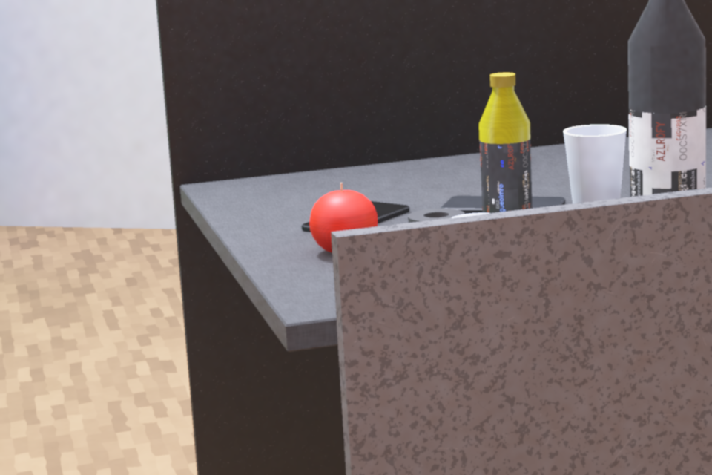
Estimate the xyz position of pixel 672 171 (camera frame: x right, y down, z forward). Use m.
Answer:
(0.364, -0.076, 1.773)

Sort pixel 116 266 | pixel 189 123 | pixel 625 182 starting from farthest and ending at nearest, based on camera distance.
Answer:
pixel 116 266 > pixel 189 123 > pixel 625 182

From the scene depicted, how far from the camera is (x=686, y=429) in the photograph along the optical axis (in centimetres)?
137.1

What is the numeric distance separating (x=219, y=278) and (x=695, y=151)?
836mm

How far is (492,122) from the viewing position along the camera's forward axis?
1.84m

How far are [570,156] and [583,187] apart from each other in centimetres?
4.1

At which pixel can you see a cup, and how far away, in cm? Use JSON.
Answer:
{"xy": [595, 162], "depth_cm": 187.5}

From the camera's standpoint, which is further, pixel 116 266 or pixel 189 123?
pixel 116 266

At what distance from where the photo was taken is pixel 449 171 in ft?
7.45

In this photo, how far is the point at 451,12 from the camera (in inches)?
91.92

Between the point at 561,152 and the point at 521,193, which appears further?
the point at 561,152

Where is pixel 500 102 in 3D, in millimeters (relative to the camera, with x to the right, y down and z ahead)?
(174, -161, 1842)

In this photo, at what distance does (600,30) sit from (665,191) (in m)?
0.68

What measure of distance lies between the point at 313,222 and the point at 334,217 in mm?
32

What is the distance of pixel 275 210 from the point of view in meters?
2.09

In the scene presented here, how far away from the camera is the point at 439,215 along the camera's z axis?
1.94 metres

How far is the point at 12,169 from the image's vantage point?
5313 mm

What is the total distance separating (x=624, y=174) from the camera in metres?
2.18
